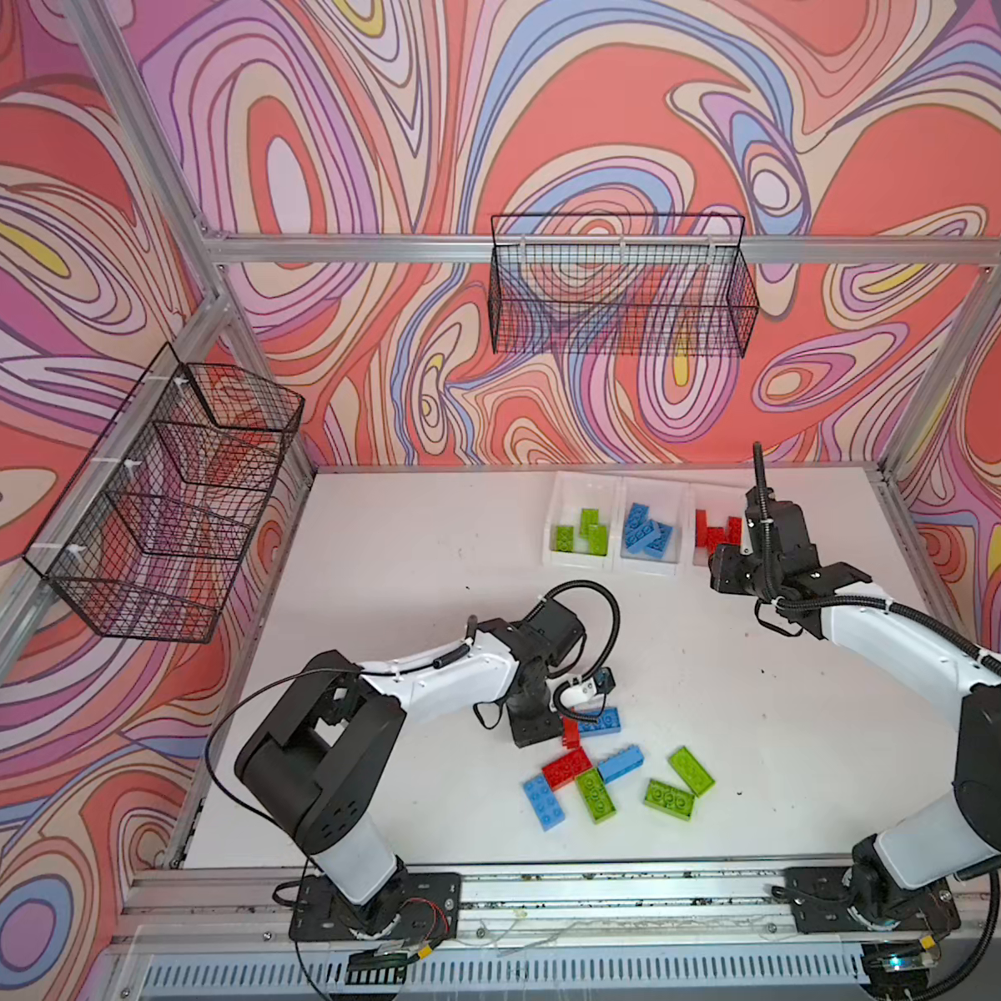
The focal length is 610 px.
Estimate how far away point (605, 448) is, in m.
1.258
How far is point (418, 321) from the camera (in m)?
1.046
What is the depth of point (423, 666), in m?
0.540
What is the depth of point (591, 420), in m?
1.206
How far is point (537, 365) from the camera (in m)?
1.116
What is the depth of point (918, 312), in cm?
103.6
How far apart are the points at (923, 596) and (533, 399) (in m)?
0.785
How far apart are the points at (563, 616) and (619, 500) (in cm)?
39.4
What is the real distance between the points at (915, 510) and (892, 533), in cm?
12.0
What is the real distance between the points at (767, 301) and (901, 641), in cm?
67.7
